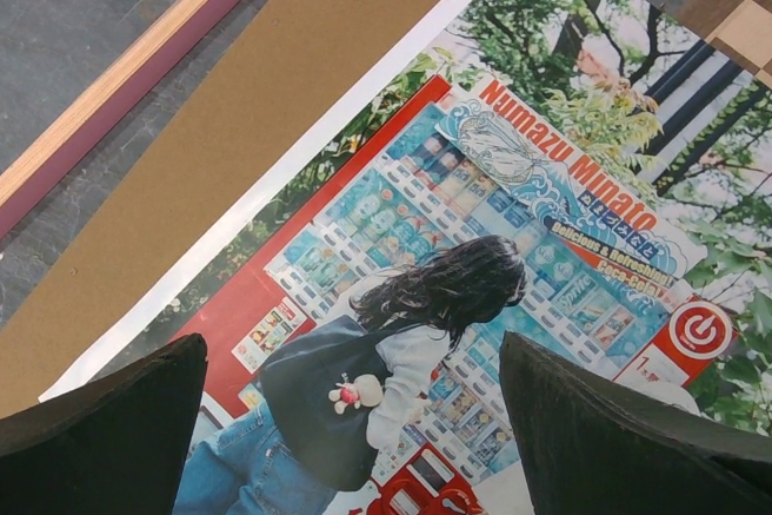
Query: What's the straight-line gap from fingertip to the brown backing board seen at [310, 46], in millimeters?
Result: It measures 219 mm.
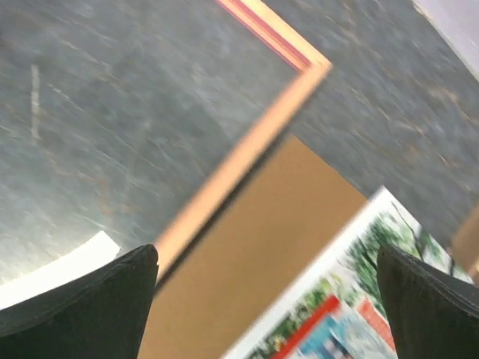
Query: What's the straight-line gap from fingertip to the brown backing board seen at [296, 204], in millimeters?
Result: It measures 182 mm.
